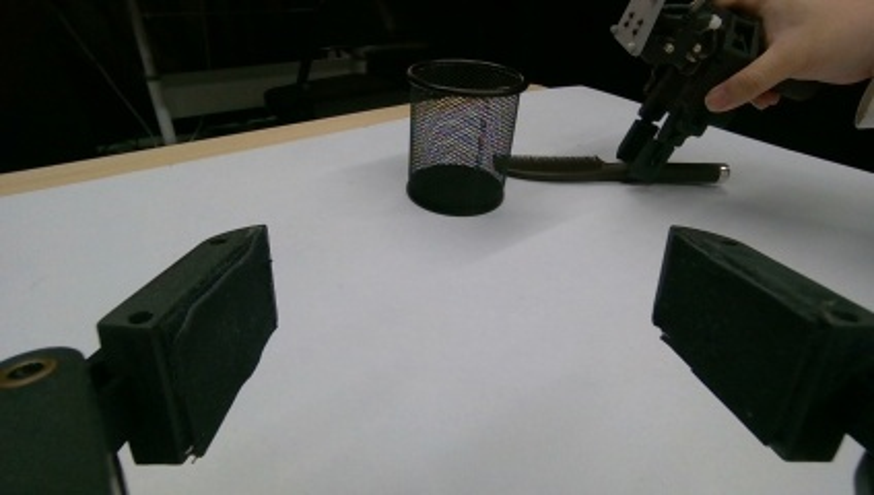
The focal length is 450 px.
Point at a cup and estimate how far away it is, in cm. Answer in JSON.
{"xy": [464, 91], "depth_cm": 29.7}
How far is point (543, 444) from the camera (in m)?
0.201
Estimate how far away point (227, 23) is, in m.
1.596
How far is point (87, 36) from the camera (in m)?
1.428
